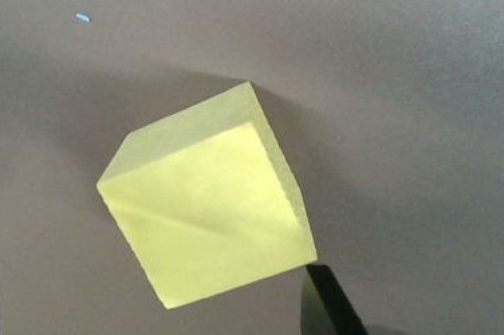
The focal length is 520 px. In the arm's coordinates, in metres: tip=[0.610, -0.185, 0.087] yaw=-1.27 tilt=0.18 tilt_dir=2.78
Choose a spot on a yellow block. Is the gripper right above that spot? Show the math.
Yellow block: at (200, 189)
Spot straight below the gripper: (165, 236)
Gap right in the picture ≈ 0.014 m
Gap up in the picture ≈ 0.020 m
Picture right, in the arm's axes = (cos(yaw), sin(yaw)) = (cos(-1.27), sin(-1.27)) = (0.296, -0.955)
Picture up, in the arm's axes = (-sin(yaw), cos(yaw)) = (0.955, 0.296)
Move = gap right × picture right + gap up × picture up = 0.014 × (0.296, -0.955) + 0.020 × (0.955, 0.296) = (0.023, -0.007) m
Goal = tip + move = (0.610, -0.185) + (0.023, -0.007) = (0.633, -0.192) m
Distance to move = √(0.023² + (-0.007)²) = 0.024 m
Lined up (within 0.02 m)? 0.024 ≥ 0.02, so no
